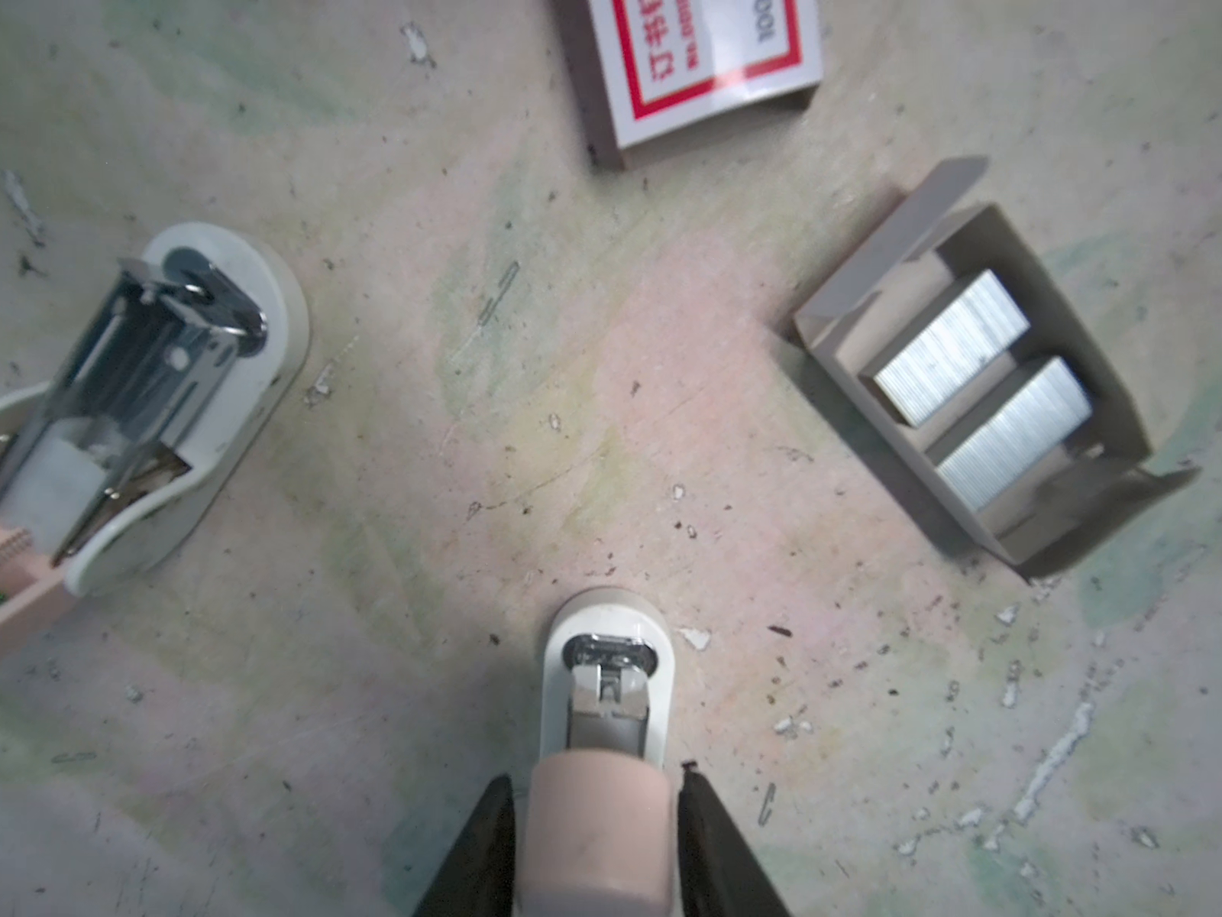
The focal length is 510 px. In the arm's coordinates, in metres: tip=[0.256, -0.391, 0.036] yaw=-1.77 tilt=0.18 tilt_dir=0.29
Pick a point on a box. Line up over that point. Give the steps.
Box: pixel (1079, 494)
Spot straight below the gripper: (599, 697)
Offset right in the picture ≈ 0.086 m
Offset up in the picture ≈ 0.050 m
Picture right, in the arm's axes = (cos(yaw), sin(yaw)) = (cos(-1.77), sin(-1.77)) = (-0.198, -0.980)
Picture up, in the arm's axes = (-sin(yaw), cos(yaw)) = (0.980, -0.198)
Move = offset right * picture right + offset up * picture up = 0.086 * (-0.198, -0.980) + 0.050 * (0.980, -0.198) = (0.032, -0.094) m
Target = tip + move = (0.256, -0.391) + (0.032, -0.094) = (0.288, -0.485) m
Distance to move = sqrt(0.032^2 + (-0.094)^2) = 0.099 m
Lined up to begin with (within 0.02 m)? 0.099 >= 0.02, so no
